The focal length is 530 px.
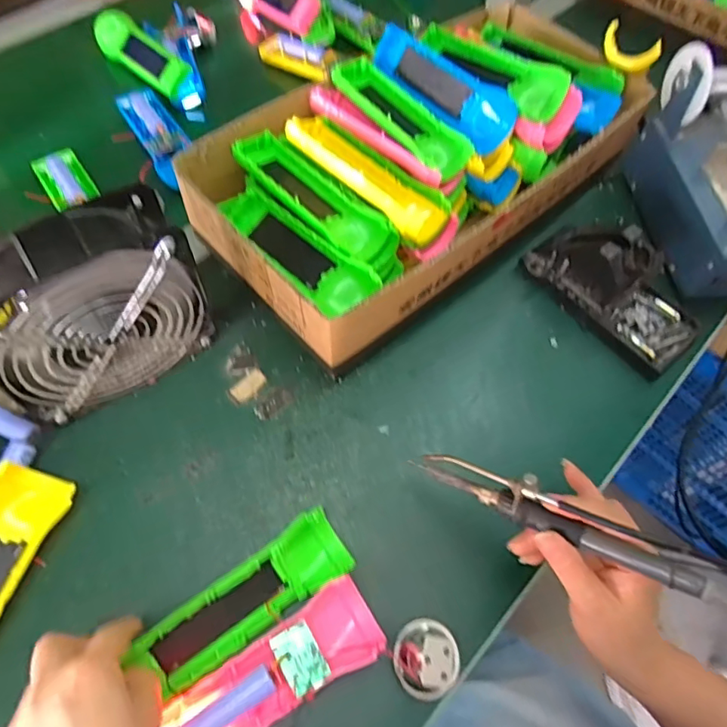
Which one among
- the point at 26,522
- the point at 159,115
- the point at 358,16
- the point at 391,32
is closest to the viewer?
the point at 26,522

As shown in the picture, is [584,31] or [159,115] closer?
[159,115]

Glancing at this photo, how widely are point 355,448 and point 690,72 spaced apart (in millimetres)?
447

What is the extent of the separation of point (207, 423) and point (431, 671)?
0.789ft

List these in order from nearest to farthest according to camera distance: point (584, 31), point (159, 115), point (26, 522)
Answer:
1. point (26, 522)
2. point (159, 115)
3. point (584, 31)

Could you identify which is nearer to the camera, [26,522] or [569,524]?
[569,524]

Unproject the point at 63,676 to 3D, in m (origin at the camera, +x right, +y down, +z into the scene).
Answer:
(-0.154, 0.160, 0.277)

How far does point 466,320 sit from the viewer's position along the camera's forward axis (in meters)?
0.489

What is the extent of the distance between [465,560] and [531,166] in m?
0.355

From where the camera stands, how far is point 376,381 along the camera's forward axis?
0.457m

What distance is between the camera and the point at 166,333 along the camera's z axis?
40.7 cm

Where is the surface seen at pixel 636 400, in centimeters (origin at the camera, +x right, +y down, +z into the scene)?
(23.1, 3.1, 45.3)

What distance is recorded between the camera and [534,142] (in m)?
0.478

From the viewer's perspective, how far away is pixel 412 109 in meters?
0.490

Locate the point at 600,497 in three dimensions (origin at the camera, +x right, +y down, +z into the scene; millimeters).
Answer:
(169, 95, 382)

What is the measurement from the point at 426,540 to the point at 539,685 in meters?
0.129

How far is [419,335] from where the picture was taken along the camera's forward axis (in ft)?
1.582

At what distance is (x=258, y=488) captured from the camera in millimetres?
412

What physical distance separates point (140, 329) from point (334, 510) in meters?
0.196

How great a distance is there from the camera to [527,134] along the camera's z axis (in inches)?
18.85

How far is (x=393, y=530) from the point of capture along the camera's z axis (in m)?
0.407

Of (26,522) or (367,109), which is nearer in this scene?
(26,522)

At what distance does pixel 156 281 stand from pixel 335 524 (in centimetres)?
21.6
